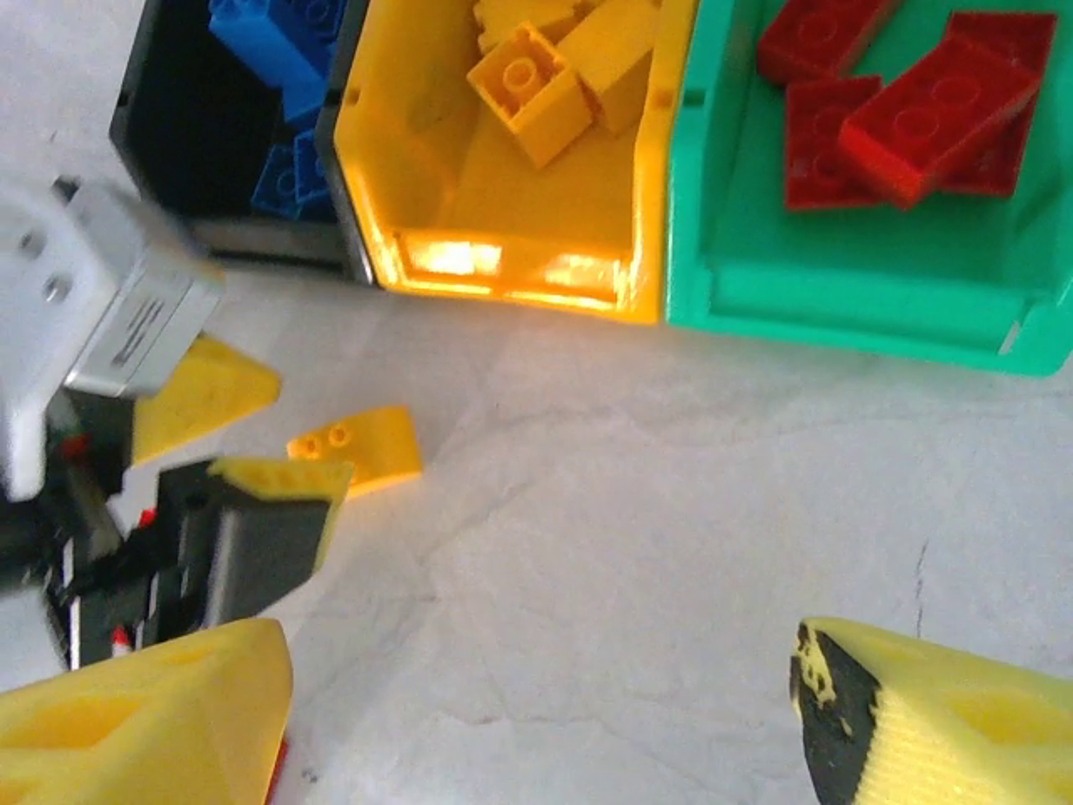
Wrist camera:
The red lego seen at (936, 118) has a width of 1.4 inches.
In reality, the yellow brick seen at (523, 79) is 1.3 inches wide.
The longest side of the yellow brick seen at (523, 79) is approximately 1.9 inches.
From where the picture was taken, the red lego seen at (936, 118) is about 8.0 inches away.
